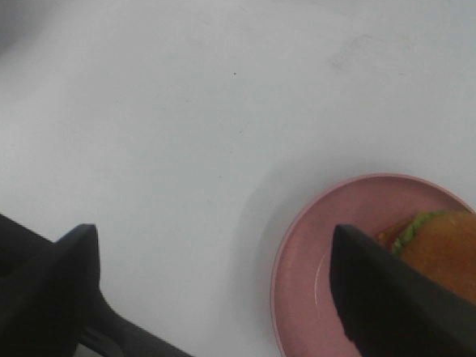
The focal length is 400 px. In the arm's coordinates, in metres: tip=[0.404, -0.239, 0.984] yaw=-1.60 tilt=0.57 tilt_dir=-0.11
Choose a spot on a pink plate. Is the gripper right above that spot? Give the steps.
Pink plate: at (372, 202)
Going straight down, the gripper lands at: (195, 237)
Offset right in the picture ~ 0.158 m
Offset up in the picture ~ 0.031 m
Picture right, in the arm's axes = (cos(yaw), sin(yaw)) = (cos(-1.60), sin(-1.60)) = (-0.029, -1.000)
Picture up, in the arm's axes = (-sin(yaw), cos(yaw)) = (1.000, -0.029)
Move = offset right * picture right + offset up * picture up = 0.158 * (-0.029, -1.000) + 0.031 * (1.000, -0.029) = (0.026, -0.159) m
New position = tip + move = (0.404, -0.239) + (0.026, -0.159) = (0.430, -0.398) m
Distance to move = sqrt(0.026**2 + (-0.159)**2) = 0.161 m
Lined up (within 0.02 m)? 0.161 >= 0.02, so no
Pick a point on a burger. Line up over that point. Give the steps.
Burger: at (435, 241)
Going straight down, the gripper lands at: (195, 237)
Offset right in the picture ~ 0.162 m
Offset up in the picture ~ -0.001 m
Picture right, in the arm's axes = (cos(yaw), sin(yaw)) = (cos(-1.60), sin(-1.60)) = (-0.029, -1.000)
Picture up, in the arm's axes = (-sin(yaw), cos(yaw)) = (1.000, -0.029)
Move = offset right * picture right + offset up * picture up = 0.162 * (-0.029, -1.000) + (-0.001) * (1.000, -0.029) = (-0.006, -0.162) m
New position = tip + move = (0.404, -0.239) + (-0.006, -0.162) = (0.398, -0.401) m
Distance to move = sqrt((-0.006)**2 + (-0.162)**2) = 0.162 m
Lined up before moving (within 0.02 m)? 0.162 >= 0.02, so no
